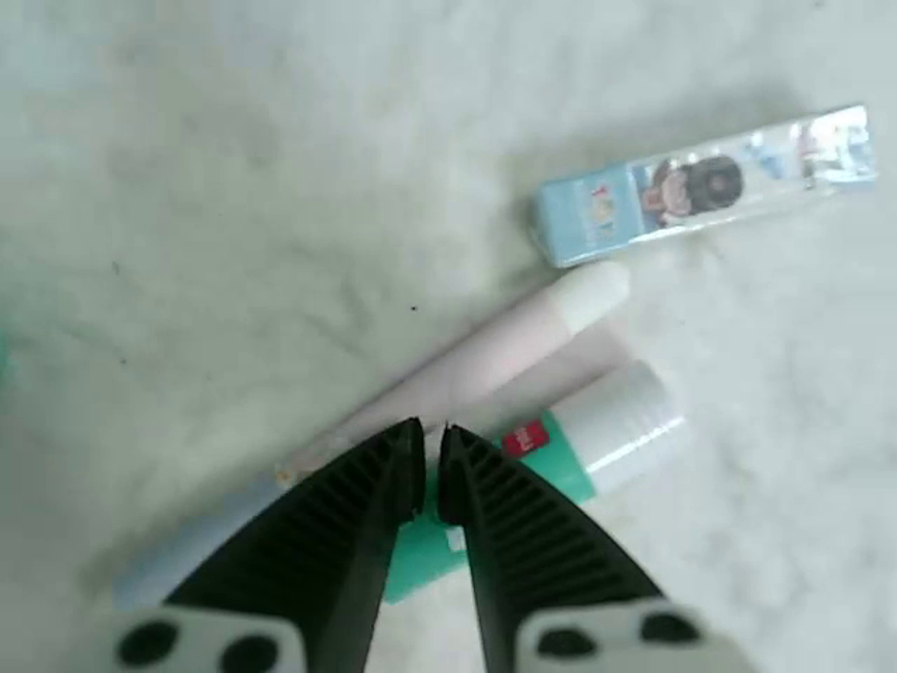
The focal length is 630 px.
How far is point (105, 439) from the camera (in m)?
0.150
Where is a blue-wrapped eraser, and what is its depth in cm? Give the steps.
Location: (771, 168)
Edges: (534, 230), (871, 143)
Span in pixels = sqrt((871 - 534)^2 + (230 - 143)^2) = 348 px
True span: about 6.8 cm
Distance = focal length * true span / span in pixels = 630 * 6.8 / 348 = 12.3 cm
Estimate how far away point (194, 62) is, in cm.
13.7
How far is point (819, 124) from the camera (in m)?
0.125
